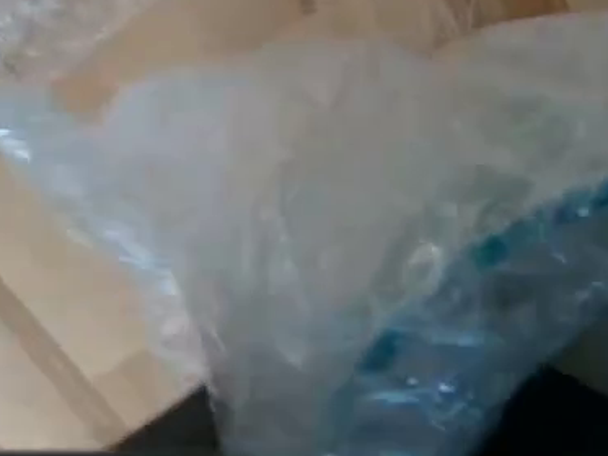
(1) Determine whether the spot at pixel [494, 427] is positioned farther from the camera than the spot at pixel [294, 74]. Yes or no?
Solution: no
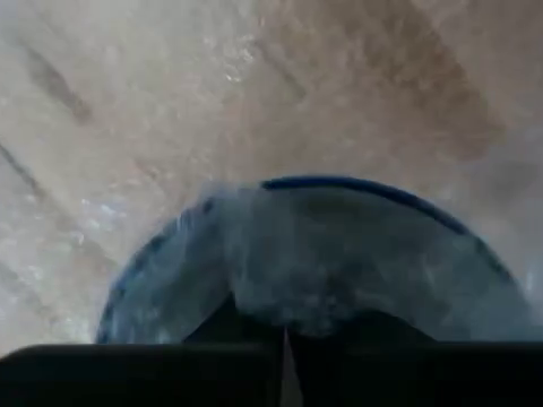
(2) Determine whether the spot at pixel [353, 328] is positioned farther from the camera than the spot at pixel [503, 127]. Yes or no?
Solution: no
